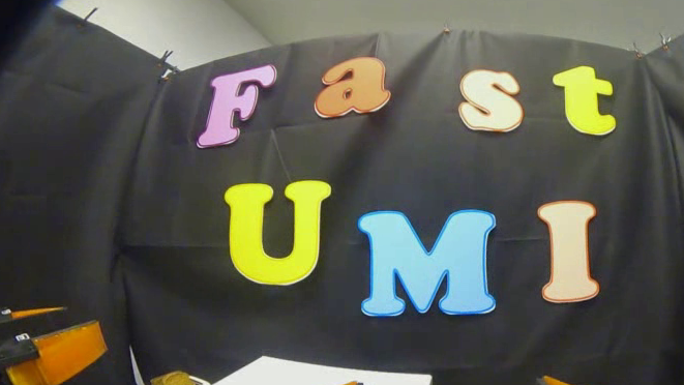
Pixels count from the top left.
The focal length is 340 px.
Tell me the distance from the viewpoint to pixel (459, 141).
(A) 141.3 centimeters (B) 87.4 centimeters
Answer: B
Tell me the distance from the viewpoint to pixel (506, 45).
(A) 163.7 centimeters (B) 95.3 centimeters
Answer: B
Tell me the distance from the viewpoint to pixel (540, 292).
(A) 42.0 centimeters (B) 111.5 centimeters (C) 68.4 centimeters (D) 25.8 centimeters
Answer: C
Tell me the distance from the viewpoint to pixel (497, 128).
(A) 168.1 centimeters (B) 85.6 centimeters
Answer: B
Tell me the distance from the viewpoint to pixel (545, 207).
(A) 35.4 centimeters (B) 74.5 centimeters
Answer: B
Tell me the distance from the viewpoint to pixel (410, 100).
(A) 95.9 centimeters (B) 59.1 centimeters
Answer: A
